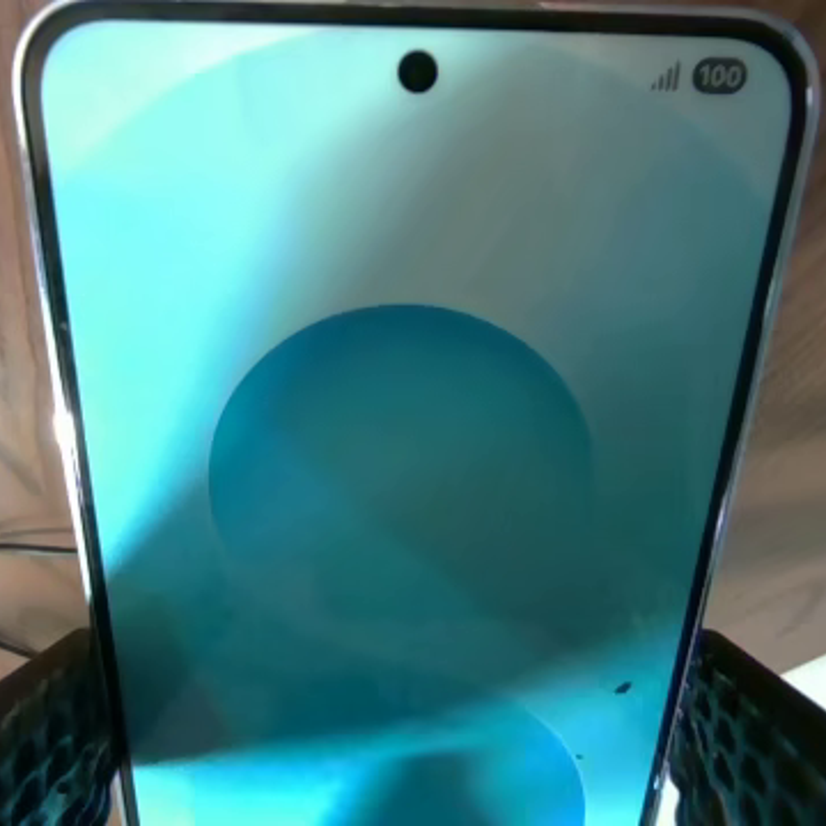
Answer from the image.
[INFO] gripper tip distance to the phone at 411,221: 6 cm
